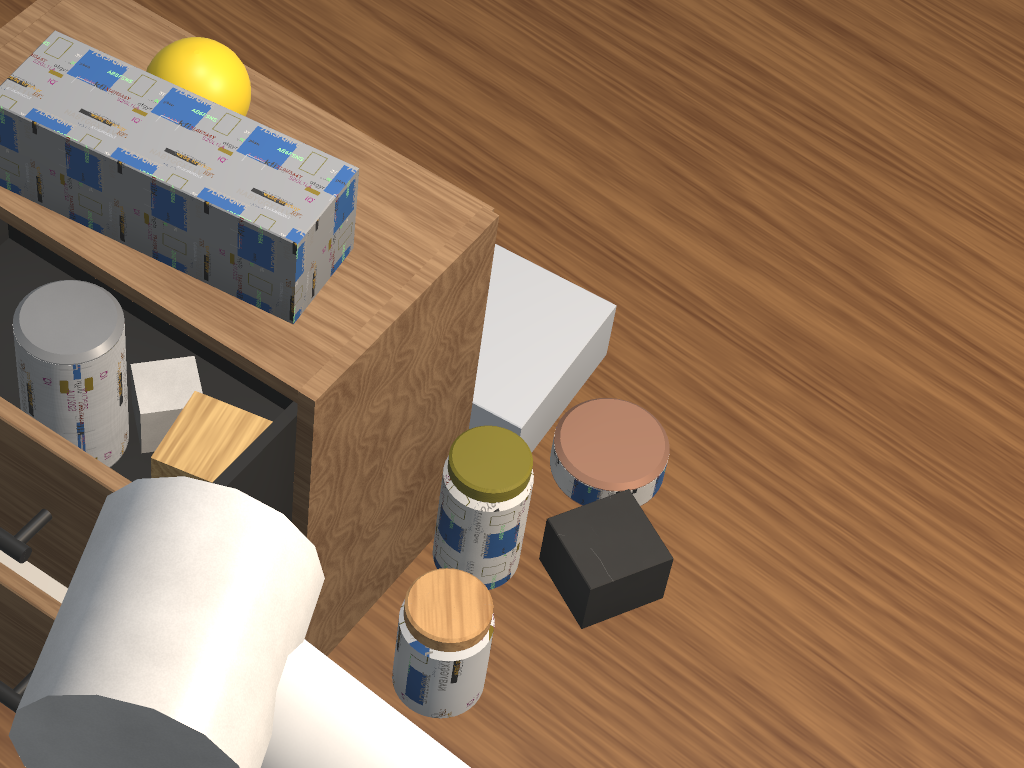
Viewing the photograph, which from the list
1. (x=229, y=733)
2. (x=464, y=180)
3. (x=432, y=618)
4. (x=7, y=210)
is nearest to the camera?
(x=229, y=733)

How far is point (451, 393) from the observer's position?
1.575m

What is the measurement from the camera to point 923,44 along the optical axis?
208.8cm

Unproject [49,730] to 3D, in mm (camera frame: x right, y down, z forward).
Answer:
(-170, 128, 878)

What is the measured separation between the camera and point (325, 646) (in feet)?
5.322

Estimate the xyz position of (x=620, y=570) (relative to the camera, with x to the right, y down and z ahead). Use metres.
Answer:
(0.075, 0.129, 1.644)

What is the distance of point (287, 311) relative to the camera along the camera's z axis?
4.592 feet

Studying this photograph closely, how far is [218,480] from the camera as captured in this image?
1381mm

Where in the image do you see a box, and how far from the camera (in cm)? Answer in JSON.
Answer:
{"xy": [605, 558], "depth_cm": 164.9}

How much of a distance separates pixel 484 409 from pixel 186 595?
0.839 metres

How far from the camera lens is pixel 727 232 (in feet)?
6.311

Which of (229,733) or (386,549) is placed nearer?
(229,733)

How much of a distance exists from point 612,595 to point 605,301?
0.808 feet

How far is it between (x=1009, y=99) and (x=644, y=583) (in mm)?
644

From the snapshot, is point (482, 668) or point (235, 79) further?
point (482, 668)

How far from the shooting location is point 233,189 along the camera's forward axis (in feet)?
4.502

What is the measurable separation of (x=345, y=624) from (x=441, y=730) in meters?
0.099

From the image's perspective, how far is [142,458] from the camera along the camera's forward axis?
4.984ft
